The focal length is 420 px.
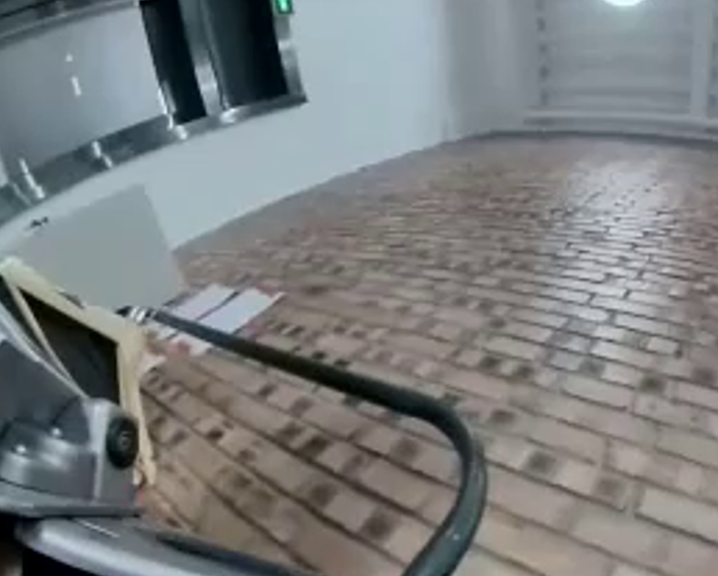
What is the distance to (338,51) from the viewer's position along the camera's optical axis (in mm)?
3111

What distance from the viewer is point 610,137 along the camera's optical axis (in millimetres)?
2383

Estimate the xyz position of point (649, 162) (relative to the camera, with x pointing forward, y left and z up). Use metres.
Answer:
(1.703, -1.279, 0.677)

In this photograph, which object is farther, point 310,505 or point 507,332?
point 507,332

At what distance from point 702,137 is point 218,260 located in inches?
109.87

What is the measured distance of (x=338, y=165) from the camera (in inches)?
128.03

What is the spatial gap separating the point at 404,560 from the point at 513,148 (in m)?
2.450

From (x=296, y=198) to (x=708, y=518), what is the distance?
95.69 inches

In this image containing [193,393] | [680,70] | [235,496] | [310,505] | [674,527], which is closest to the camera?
[674,527]

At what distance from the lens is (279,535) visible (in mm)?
541

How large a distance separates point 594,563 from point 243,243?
1.861 meters

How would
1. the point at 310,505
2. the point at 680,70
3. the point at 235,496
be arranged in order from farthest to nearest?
the point at 680,70, the point at 235,496, the point at 310,505

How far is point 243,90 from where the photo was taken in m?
2.770

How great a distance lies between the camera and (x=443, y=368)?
74.0 cm

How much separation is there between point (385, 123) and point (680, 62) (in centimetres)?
274.3

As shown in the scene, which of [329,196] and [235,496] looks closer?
[235,496]

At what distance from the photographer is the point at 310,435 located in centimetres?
70.3

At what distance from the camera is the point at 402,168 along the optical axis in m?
2.539

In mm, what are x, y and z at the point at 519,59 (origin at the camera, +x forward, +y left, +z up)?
(4049, -1407, 2376)

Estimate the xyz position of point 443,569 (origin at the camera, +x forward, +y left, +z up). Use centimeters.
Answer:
(21.7, -4.1, -16.9)

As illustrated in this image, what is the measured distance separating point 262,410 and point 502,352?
1.520 feet

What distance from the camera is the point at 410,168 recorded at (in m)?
2.493

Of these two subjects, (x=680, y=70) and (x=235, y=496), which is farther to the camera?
(x=680, y=70)
